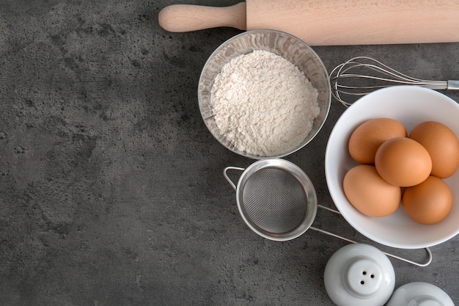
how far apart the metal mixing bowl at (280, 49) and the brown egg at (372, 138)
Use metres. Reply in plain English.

The segment joining the metal mixing bowl at (280, 49) and the brown egg at (372, 138) has a length of 0.142 meters.

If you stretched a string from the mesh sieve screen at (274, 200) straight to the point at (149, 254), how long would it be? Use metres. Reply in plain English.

In the real scene, the mesh sieve screen at (274, 200) and the point at (149, 254) are separated by 0.146 meters, point to point.

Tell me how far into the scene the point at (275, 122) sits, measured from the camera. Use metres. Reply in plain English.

In this image, the depth of the point at (275, 122) is roughly 0.670 meters.

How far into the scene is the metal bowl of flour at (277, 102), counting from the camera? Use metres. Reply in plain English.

The metal bowl of flour at (277, 102) appears at a camera distance of 0.674 meters.

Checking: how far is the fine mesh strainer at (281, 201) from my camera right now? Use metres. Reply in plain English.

Measured from the camera, the fine mesh strainer at (281, 201) is 0.701 meters away.

